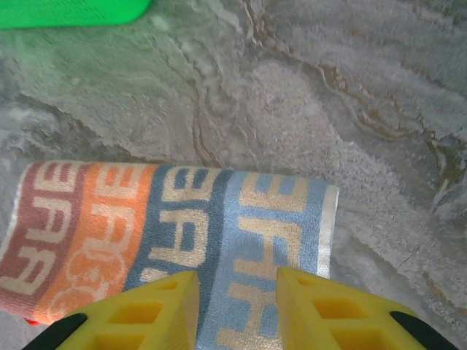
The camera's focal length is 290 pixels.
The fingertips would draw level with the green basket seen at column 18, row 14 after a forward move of 33.8 centimetres.
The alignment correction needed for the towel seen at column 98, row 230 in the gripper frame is 10.4 centimetres left and 5.7 centimetres down.
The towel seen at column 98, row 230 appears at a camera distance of 21.4 centimetres.
